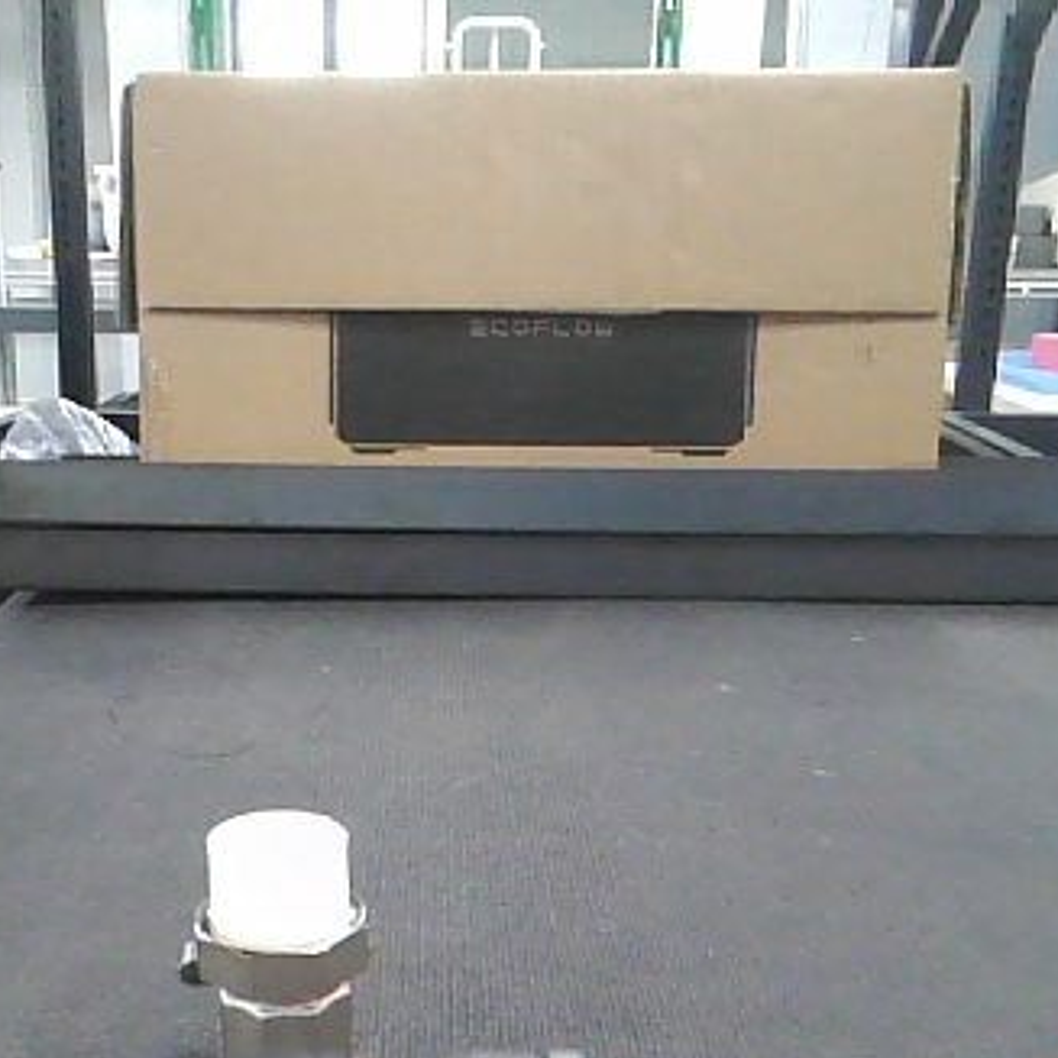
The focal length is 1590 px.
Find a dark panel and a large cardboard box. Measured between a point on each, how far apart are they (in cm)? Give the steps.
Dark panel: at (541, 380), depth ≈ 87.7 cm
Large cardboard box: at (548, 195), depth ≈ 85.3 cm
Gap in the image plane ≈ 9.3 cm
Depth gap = 87.7 − 85.3 = 2.4 cm
Distance = √(gap in the image plane² + depth gap²) = √(9.3² + 2.4²) = 9.6 cm
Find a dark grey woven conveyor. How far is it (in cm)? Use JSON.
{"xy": [904, 907], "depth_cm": 55.0}
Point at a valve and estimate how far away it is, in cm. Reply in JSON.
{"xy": [289, 926], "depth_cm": 35.6}
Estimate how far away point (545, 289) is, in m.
0.86
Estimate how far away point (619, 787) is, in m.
0.65
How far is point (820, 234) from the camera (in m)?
0.85
